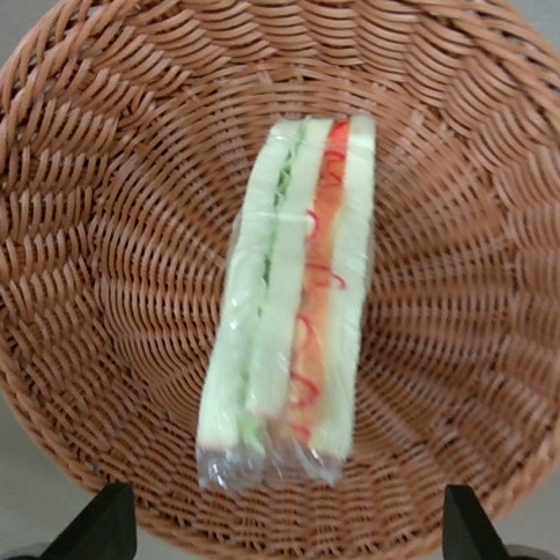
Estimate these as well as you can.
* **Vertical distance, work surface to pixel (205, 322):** 0.016 m.
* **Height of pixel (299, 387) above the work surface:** 0.119 m.
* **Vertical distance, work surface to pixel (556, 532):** 0.000 m.
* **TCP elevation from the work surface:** 0.135 m.
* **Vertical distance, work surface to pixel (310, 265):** 0.084 m.
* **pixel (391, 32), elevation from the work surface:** 0.035 m.
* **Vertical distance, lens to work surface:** 0.265 m.
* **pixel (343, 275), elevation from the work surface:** 0.084 m.
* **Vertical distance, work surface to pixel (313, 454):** 0.131 m.
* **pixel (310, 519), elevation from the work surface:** 0.036 m.
